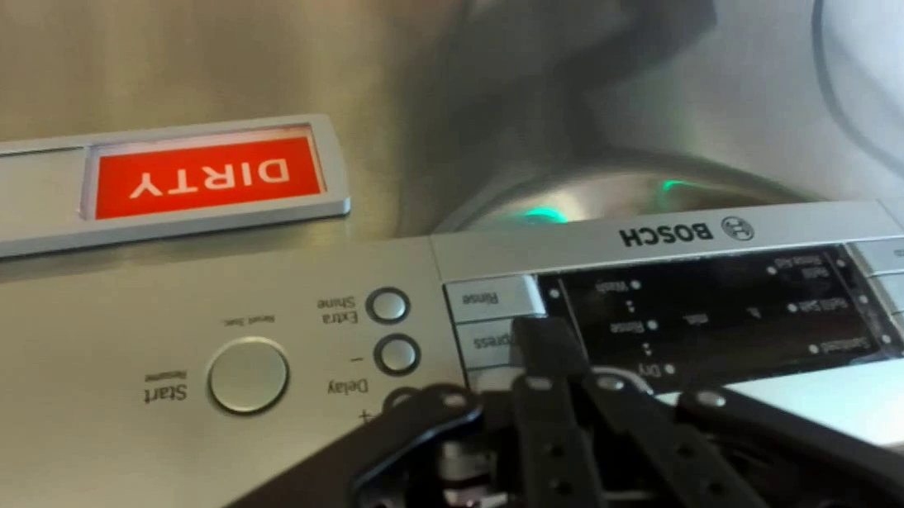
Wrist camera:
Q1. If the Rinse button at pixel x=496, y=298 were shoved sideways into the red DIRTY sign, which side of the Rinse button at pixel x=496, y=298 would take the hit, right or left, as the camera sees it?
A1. Left.

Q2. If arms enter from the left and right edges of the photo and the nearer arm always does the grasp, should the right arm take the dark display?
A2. Yes.

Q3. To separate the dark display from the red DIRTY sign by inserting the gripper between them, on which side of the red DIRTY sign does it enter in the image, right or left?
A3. Right.

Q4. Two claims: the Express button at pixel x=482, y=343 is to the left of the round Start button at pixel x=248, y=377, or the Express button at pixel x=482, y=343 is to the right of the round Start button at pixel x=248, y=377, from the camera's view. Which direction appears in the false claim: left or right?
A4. Left.

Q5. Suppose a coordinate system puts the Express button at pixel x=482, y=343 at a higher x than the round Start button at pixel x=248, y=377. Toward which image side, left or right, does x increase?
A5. Right.

